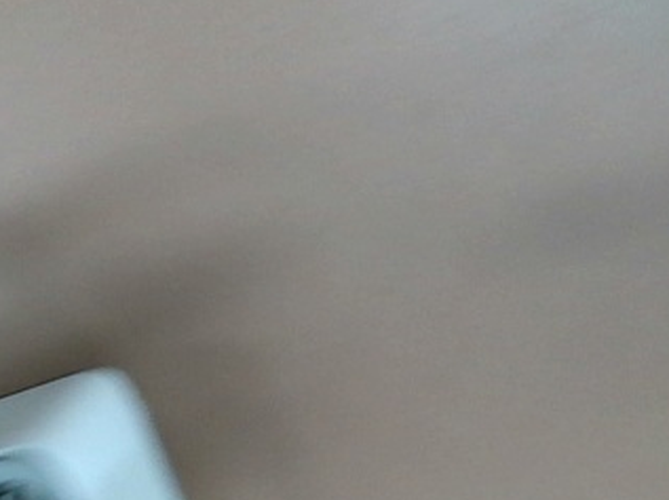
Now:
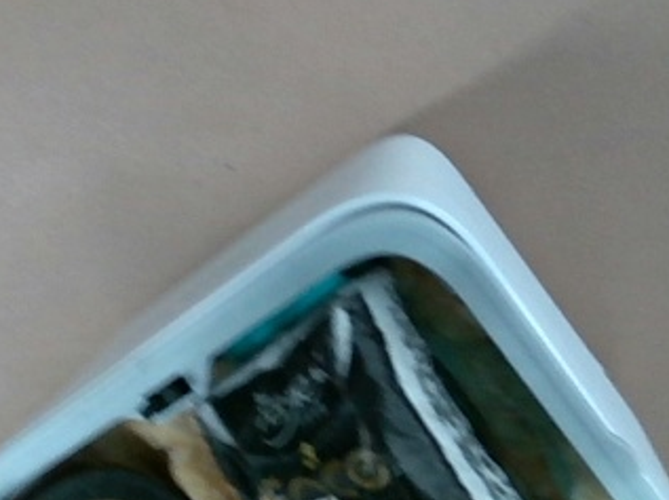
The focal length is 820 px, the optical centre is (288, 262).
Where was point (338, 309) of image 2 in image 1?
out of view
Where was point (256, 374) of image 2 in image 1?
out of view
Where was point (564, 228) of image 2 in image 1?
[203, 452]
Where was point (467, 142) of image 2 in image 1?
[154, 380]
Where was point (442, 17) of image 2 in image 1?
[157, 299]
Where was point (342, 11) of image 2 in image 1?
[95, 275]
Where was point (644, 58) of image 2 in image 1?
[274, 362]
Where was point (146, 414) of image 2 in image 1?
out of view
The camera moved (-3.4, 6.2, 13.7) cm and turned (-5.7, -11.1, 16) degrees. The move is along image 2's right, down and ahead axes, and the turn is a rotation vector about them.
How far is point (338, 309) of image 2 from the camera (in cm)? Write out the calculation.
Same point in image 1: out of view, so can't triangulate
Depth by eye ≈ 16.3 cm
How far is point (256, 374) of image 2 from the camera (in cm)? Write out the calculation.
Same point in image 1: out of view, so can't triangulate
Depth by eye ≈ 17.2 cm
